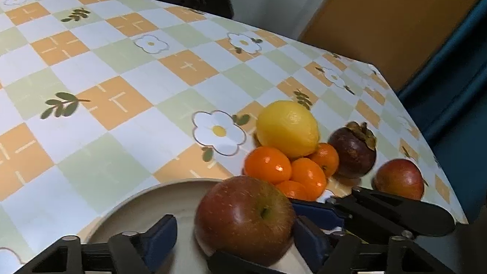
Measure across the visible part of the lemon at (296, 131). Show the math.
Actual size: about 6.4 cm
Edges: (258, 113), (319, 143)
Apparent size = sqrt((319 - 258)^2 + (143 - 113)^2) = 68 px
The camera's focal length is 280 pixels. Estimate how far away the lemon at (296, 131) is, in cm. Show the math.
Depth = focal length * actual size / apparent size = 280 * 6.4 / 68 = 26.4 cm
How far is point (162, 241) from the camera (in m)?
0.121
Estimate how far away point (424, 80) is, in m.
0.609
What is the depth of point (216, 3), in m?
0.940
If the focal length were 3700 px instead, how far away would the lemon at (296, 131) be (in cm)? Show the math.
Depth = focal length * actual size / apparent size = 3700 * 6.4 / 68 = 348.2 cm
